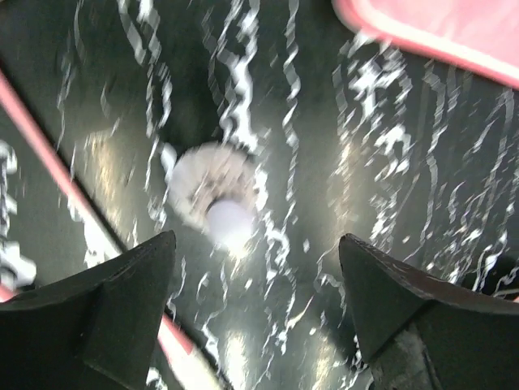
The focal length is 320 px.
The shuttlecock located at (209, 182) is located 10 cm from the end effector's fingertips.
